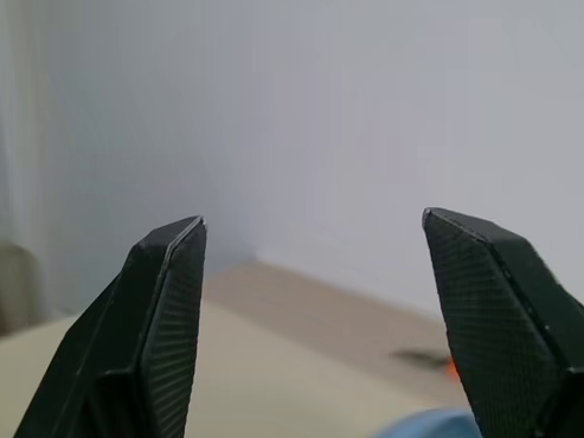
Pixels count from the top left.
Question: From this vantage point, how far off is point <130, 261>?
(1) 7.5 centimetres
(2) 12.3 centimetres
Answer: 1

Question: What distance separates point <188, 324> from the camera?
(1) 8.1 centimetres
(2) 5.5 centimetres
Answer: 1

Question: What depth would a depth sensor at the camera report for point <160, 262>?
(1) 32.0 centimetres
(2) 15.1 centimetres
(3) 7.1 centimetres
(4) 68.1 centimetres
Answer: 3

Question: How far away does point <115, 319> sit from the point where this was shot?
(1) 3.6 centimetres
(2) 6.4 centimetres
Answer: 2

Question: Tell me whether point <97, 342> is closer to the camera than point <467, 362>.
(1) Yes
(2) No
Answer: 1

